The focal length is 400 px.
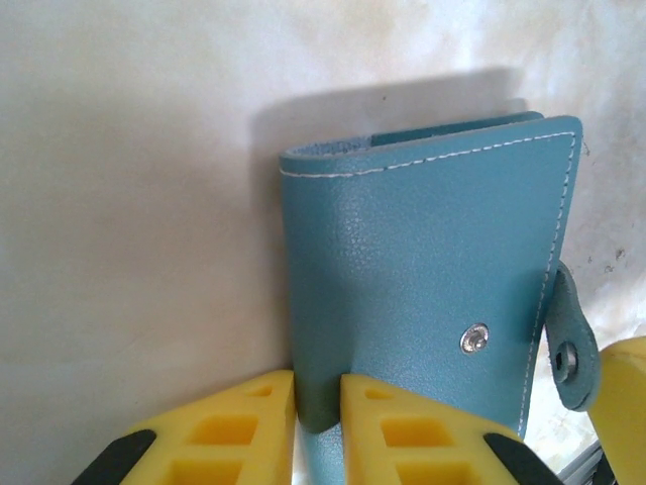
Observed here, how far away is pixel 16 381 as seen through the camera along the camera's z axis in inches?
2.46

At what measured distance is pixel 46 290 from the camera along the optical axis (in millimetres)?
61

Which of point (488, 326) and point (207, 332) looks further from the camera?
point (488, 326)

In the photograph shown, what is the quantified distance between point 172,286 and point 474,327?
2.92 inches

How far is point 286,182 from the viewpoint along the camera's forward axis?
0.231 ft

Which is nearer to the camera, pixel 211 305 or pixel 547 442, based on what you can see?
pixel 211 305

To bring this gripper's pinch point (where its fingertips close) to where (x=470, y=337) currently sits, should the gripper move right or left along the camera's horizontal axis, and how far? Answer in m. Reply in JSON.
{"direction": "right", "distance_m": 0.039}

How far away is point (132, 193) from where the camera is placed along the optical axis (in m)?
0.064

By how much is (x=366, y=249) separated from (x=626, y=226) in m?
0.169

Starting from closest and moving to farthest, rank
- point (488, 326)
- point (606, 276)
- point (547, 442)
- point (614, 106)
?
1. point (488, 326)
2. point (614, 106)
3. point (606, 276)
4. point (547, 442)

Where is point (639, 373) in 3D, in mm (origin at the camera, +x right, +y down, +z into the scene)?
(75, 29, 91)

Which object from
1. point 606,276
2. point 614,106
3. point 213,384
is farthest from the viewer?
point 606,276

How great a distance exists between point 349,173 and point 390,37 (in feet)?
0.114

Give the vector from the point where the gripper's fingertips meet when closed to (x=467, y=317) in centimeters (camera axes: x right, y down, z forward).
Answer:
(3.7, -1.6, 0.5)

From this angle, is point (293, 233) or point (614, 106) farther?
point (614, 106)

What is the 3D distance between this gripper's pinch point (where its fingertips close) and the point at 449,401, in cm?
4.0

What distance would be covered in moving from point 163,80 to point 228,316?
45mm

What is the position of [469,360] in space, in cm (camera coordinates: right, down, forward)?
(4.1, 3.0, 10.5)

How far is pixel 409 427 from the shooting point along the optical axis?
0.234 ft

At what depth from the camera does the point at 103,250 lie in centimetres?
6.4

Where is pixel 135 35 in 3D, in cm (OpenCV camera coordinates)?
(-2.6, -3.1, 5.8)

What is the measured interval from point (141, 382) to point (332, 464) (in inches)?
1.97

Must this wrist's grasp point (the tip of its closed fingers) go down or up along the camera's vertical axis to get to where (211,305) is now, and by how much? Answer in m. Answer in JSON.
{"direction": "up", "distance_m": 0.023}

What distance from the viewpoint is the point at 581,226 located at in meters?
0.156

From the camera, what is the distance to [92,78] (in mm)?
56

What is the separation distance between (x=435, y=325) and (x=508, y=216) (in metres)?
0.030

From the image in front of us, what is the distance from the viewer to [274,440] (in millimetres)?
62
